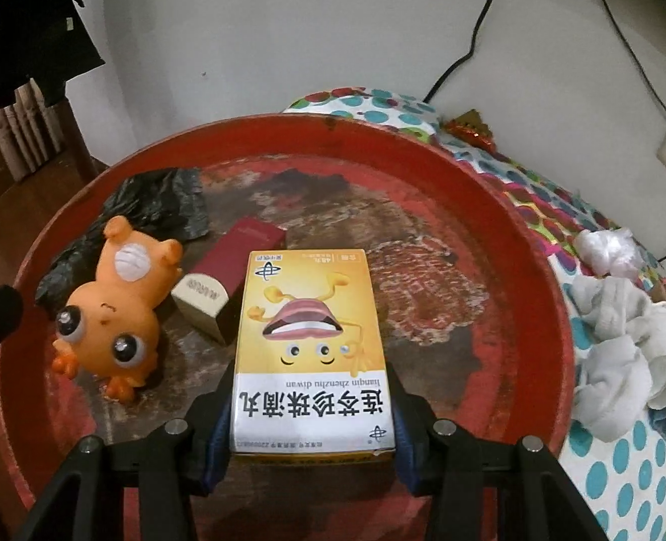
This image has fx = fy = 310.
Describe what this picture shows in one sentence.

A black gripper is at a yellow and white box on a worn round red surface, with an orange toy, a dark red box and black plastic nearby, and white cloth items on a dotted cover to the right.

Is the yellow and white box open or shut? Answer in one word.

Shut

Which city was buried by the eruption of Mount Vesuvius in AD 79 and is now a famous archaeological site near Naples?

Pompeii was buried by the eruption of Mount Vesuvius in AD 79.

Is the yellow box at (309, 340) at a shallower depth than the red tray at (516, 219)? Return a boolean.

true

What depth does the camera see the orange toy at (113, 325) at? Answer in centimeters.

about 10.5 cm

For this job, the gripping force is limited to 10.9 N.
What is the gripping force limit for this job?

The gripping force limit is 10.9 N.

